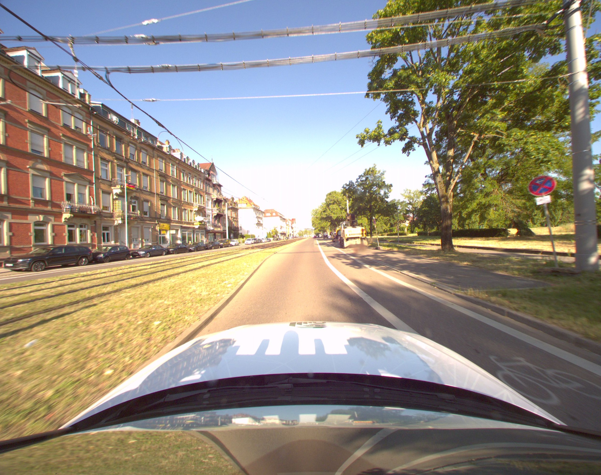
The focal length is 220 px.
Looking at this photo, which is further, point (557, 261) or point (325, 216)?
point (325, 216)

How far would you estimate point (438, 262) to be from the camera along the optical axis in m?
10.9

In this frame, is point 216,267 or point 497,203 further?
point 497,203

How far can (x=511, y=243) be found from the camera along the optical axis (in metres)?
14.8

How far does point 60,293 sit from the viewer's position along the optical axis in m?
6.63

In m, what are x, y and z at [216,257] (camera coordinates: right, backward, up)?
(-6.83, -17.43, -1.64)

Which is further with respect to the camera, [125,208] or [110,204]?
[110,204]

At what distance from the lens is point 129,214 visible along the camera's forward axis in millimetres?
28404

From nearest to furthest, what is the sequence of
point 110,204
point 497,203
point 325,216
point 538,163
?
point 538,163, point 497,203, point 110,204, point 325,216

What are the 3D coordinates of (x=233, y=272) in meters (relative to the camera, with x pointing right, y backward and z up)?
(-2.86, -9.09, -1.44)

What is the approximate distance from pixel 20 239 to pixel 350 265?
1010 inches

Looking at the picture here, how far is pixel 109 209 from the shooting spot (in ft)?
84.7

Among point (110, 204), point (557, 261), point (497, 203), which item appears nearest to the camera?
point (557, 261)

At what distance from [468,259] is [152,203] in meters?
37.5

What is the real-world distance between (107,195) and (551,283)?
3546cm

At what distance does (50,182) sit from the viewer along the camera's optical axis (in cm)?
2002

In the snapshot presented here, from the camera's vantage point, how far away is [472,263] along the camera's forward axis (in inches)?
381

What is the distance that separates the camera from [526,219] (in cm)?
2051

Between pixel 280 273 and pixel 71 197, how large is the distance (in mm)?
27889

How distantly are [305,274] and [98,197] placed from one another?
27660 millimetres

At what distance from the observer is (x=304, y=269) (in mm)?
10843

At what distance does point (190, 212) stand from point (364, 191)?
32.5m

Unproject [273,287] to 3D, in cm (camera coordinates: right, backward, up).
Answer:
(-98, -706, -160)
